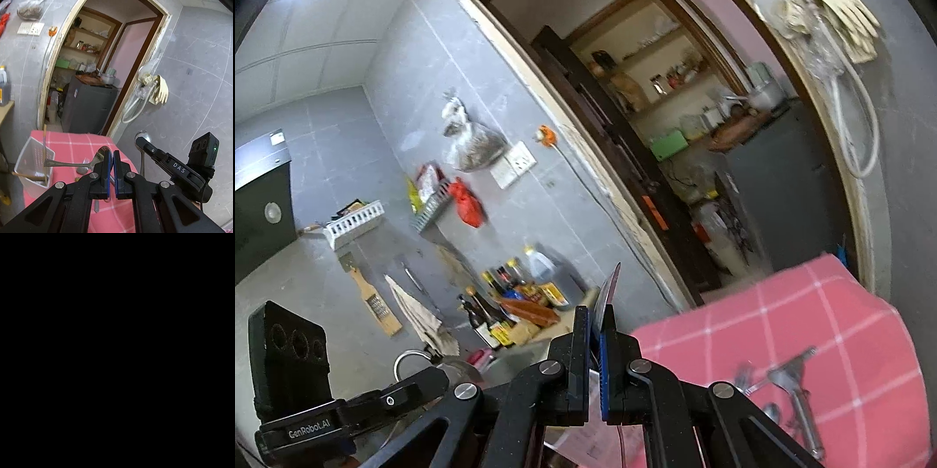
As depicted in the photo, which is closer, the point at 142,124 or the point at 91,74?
the point at 142,124

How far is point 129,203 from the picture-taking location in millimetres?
322

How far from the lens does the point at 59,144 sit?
1.412ft

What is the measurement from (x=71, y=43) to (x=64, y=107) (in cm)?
115.3

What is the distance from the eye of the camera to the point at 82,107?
1.224 m

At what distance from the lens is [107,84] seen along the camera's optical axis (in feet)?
4.506

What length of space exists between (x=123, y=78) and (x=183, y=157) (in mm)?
1144

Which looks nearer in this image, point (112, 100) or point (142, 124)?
point (142, 124)

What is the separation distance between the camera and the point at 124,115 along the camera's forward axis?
1.030 meters

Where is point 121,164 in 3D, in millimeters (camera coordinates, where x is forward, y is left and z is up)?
(94, -5, -43)

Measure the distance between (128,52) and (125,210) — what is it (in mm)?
1638

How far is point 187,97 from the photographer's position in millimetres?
668

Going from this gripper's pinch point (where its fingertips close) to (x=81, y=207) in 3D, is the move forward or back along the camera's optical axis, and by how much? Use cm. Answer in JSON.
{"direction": "back", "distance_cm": 8.5}

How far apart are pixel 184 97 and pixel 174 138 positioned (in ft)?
1.016

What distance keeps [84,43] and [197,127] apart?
2.059 meters

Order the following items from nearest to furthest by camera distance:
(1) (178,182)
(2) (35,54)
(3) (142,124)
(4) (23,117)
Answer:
(1) (178,182) < (2) (35,54) < (4) (23,117) < (3) (142,124)

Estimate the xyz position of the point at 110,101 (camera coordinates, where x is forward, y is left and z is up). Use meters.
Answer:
(1.402, 0.069, 0.193)

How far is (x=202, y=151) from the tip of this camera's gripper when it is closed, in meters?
0.166

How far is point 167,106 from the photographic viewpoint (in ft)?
2.632

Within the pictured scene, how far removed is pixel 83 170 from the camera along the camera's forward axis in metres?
0.379

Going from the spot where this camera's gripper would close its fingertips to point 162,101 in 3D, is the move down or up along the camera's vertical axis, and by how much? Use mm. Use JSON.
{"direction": "up", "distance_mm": 165}

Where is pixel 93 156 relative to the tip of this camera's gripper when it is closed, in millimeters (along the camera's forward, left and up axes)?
(345, 97, -138)

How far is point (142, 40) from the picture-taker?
3.746 ft

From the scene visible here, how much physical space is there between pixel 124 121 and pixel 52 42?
0.896m

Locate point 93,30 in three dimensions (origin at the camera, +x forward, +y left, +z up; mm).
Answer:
(1498, 381, 1543)

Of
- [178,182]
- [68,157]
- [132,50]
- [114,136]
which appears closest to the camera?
[178,182]

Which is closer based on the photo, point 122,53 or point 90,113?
point 90,113
